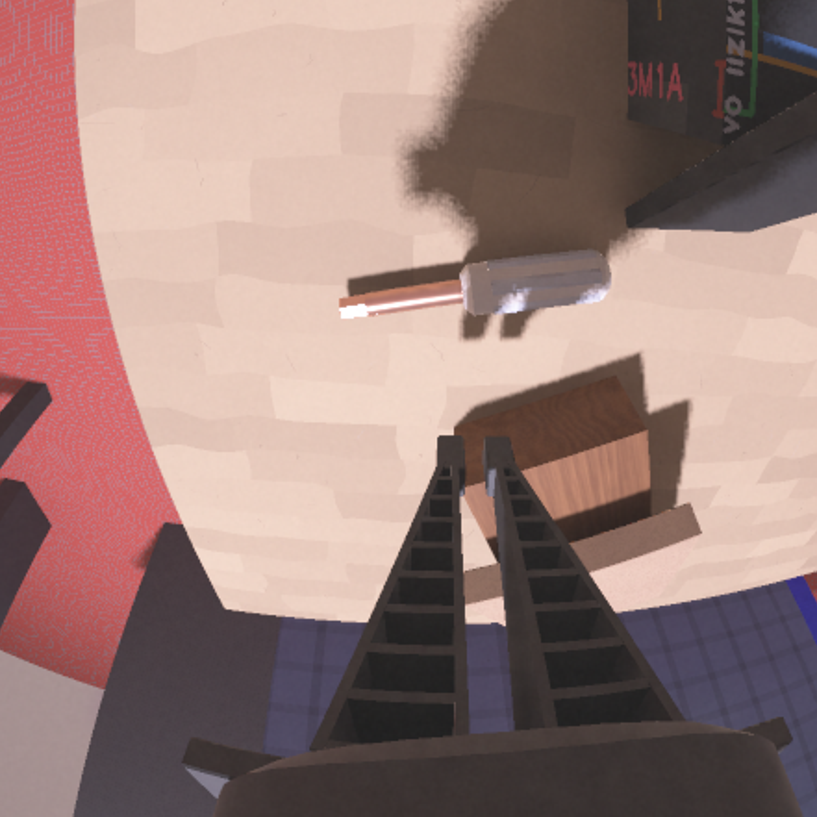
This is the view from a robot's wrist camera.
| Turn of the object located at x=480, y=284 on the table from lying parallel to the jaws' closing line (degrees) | 8 |
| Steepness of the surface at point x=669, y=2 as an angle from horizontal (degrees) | 90 |
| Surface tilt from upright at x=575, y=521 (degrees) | 90 |
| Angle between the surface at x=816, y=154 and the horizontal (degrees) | 61 |
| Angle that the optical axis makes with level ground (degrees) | 52 |
